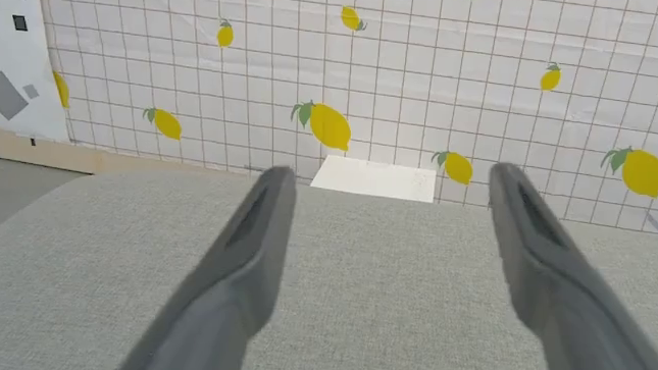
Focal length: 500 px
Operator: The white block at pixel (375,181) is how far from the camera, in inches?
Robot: 36.1 inches
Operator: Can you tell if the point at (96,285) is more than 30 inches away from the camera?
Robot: no
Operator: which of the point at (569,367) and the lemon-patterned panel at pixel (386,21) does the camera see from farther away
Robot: the lemon-patterned panel at pixel (386,21)
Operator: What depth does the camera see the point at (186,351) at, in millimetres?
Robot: 72 millimetres
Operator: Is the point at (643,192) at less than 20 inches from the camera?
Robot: no
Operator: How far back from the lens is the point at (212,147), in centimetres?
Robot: 104.7 centimetres
